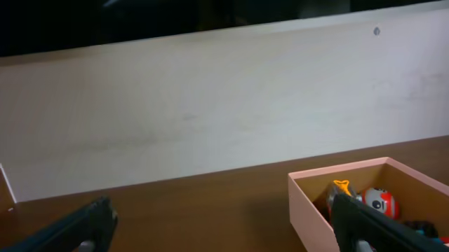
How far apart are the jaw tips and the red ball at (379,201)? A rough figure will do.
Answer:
~39 centimeters
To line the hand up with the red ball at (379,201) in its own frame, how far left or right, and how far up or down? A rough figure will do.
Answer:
25 centimeters right; 20 centimeters down
